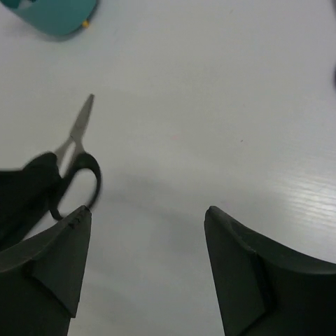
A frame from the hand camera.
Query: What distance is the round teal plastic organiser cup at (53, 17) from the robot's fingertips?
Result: about 0.393m
